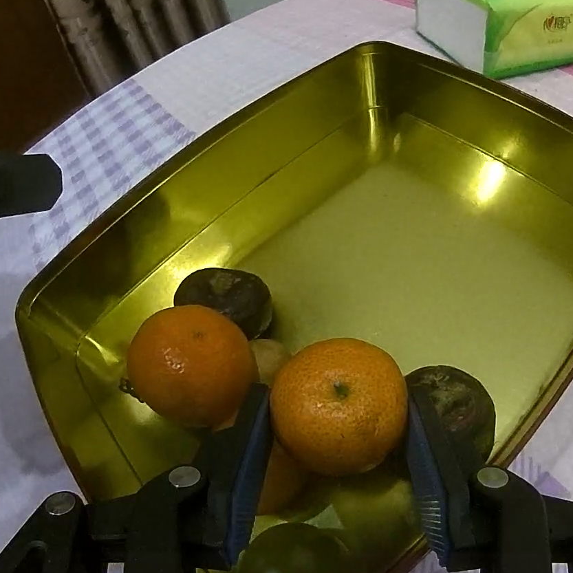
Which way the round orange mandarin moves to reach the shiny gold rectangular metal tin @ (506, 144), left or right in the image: right.
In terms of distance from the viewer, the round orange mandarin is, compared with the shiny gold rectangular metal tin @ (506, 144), closer.
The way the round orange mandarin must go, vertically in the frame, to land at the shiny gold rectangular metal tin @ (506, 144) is up.
